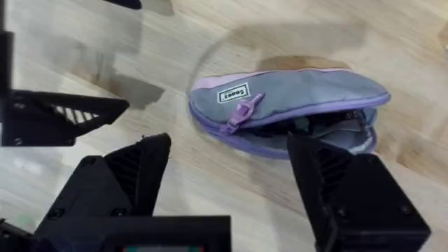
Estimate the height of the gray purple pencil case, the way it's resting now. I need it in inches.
Approx. 3.8 inches
